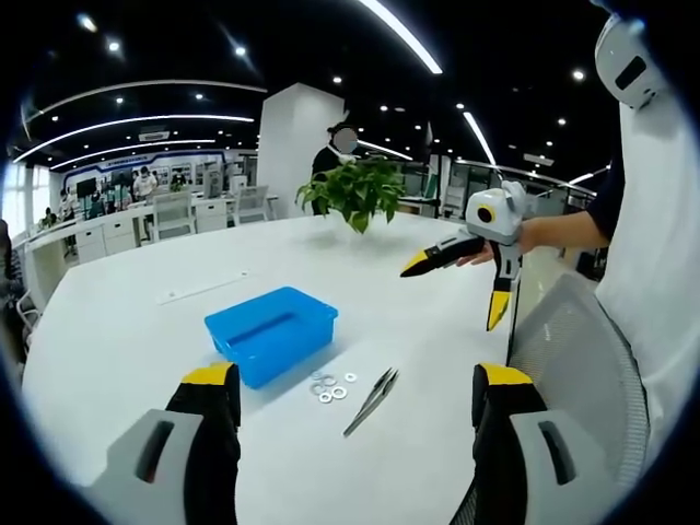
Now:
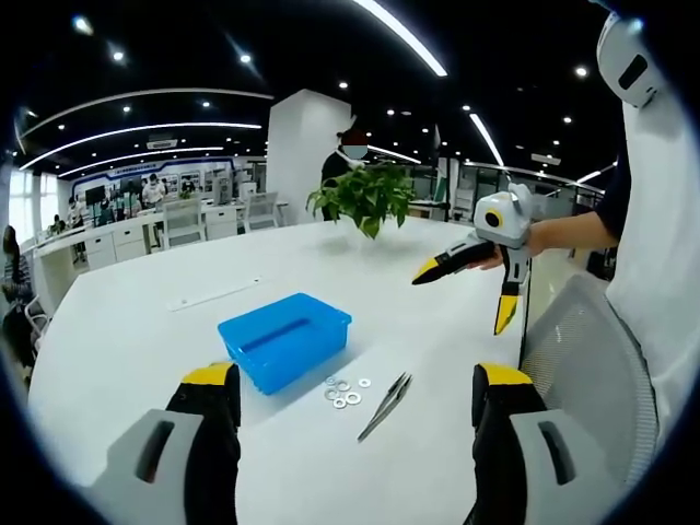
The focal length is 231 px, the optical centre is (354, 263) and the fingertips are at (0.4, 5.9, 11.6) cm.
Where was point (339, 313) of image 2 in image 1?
[327, 307]
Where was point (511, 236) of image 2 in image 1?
[503, 233]
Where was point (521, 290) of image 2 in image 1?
[512, 286]
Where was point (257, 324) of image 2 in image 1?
[244, 317]
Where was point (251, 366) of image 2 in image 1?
[237, 360]
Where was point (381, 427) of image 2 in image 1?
[367, 423]
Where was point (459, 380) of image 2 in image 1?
[448, 377]
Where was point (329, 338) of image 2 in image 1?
[316, 332]
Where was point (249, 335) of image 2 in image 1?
[236, 328]
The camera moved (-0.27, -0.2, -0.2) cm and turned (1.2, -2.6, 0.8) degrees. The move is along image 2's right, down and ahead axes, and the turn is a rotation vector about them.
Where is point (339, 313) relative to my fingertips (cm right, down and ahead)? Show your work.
Same point in image 1: (327, 307)
Lens distortion: small
With the camera's turn undone = (327, 307) rotated by (-1.2, 2.6, -0.8) degrees = (338, 312)
Parallax in x = 338 − 339 = -1 px, too small to triangulate
Estimated depth ≈ 34.2 cm
Right of the camera = (x − centre x) × depth / focal length = (339 − 354) × 34.2 / 231 = -2.2 cm
Down from the camera = (y − centre y) × depth / focal length = (313 − 263) × 34.2 / 231 = 7.4 cm
From the fingertips = (right, down, depth) − fingertips = (-2.2, 7.4, 34.2) − (0.4, 5.9, 11.6) = (-2.6, 1.5, 22.6) cm
Between the fingers? no
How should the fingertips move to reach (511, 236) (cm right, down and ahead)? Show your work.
Same point in image 1: (503, 233)
Lens distortion: too large to triangulate
Estimated depth ≈ 25.2 cm
Right of the camera ≈ 20.6 cm
Down from the camera ≈ -3.5 cm
From the fingertips = (right, down, depth) − fingertips = (20.6, -3.5, 25.2) − (0.4, 5.9, 11.6) = (20.2, -9.4, 13.6) cm
Between the fingers? no
